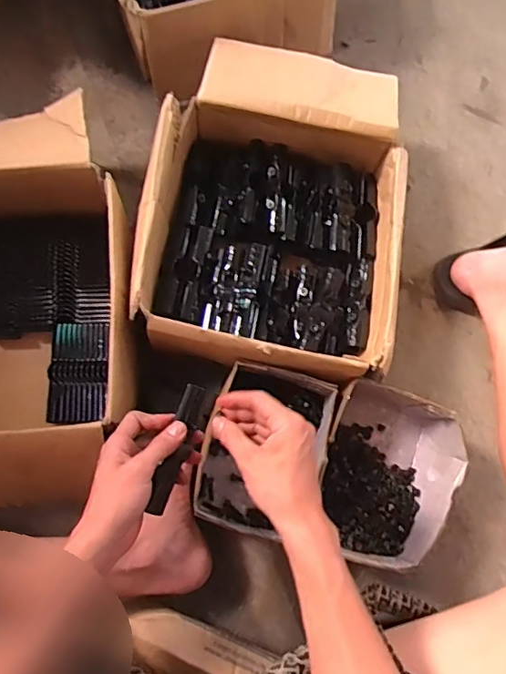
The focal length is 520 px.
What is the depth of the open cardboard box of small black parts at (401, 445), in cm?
67.1
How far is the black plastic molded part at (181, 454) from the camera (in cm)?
51.9
